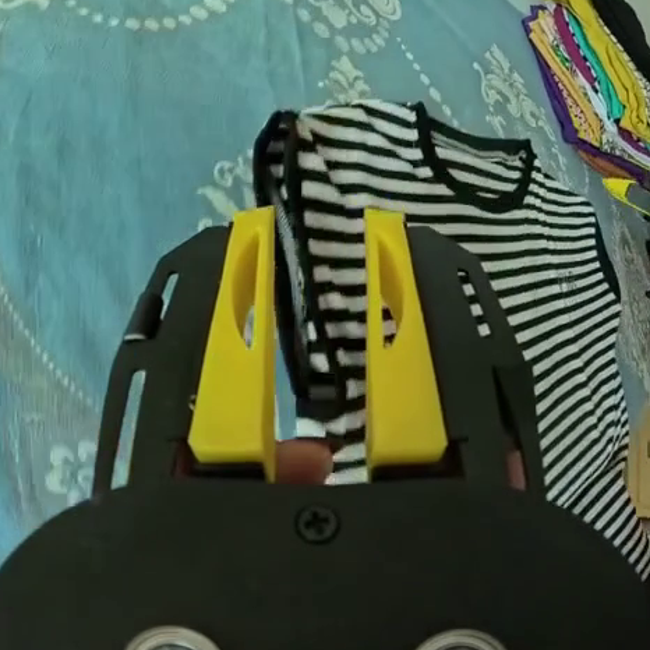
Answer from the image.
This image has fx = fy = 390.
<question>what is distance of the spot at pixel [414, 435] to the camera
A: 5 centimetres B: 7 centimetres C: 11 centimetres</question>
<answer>B</answer>
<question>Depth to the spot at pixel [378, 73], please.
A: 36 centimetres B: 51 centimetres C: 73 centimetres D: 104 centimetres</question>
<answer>A</answer>
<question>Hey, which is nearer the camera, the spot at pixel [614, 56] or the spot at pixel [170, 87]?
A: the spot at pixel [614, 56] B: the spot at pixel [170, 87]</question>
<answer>B</answer>
